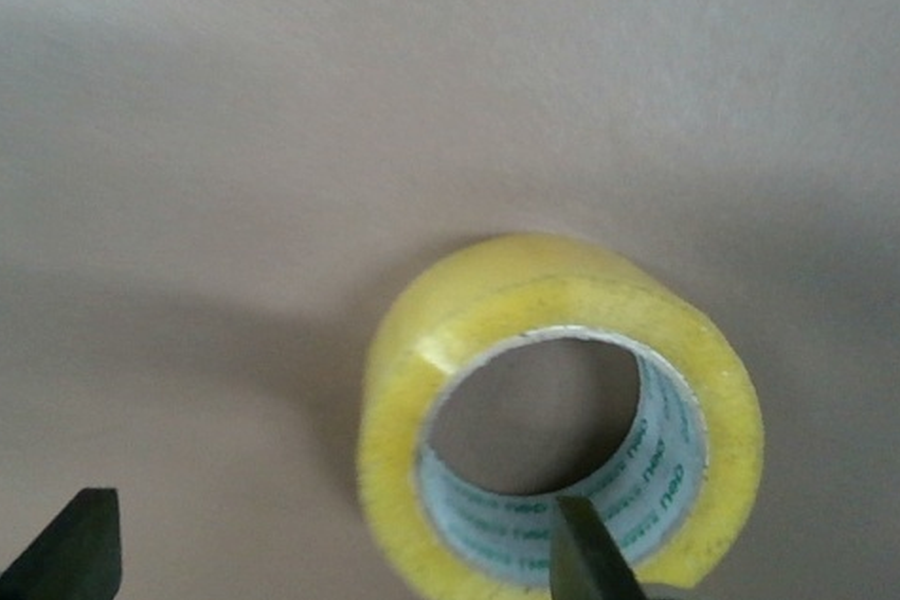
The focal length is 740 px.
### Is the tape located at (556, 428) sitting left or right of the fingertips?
right

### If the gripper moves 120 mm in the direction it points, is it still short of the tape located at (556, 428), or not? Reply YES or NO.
NO

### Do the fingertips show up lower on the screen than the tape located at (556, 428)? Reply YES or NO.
YES

